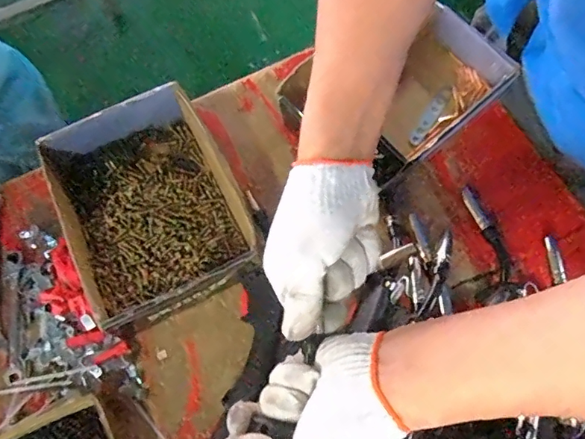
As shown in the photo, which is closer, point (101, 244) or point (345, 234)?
point (345, 234)

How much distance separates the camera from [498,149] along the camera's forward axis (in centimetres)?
64.4

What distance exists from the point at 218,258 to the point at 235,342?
0.10 m

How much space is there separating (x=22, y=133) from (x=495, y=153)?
0.67 m

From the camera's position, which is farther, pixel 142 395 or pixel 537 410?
pixel 142 395

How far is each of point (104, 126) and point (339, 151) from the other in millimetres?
355

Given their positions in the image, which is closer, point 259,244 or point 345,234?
point 345,234

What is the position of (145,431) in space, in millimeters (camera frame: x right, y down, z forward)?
(-156, 225, 523)

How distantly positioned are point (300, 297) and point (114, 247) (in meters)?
0.31

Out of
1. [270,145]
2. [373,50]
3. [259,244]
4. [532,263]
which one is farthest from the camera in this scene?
[270,145]

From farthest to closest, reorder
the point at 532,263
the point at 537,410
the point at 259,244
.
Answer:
the point at 532,263
the point at 259,244
the point at 537,410

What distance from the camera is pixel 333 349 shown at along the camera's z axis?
355 millimetres

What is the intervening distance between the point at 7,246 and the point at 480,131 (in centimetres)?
61.5

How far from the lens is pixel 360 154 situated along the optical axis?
0.38m

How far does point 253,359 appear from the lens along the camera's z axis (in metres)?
0.54

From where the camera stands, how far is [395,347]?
33.8cm

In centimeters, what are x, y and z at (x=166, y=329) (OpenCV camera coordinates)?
(-14.4, 12.5, 56.0)

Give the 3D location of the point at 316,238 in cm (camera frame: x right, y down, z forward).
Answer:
(1.7, 1.4, 35.7)

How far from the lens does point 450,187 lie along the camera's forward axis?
24.27 inches

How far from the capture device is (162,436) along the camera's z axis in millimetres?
521

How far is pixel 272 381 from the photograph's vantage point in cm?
37.3

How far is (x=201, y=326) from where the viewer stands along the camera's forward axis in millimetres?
555

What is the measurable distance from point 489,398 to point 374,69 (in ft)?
0.77
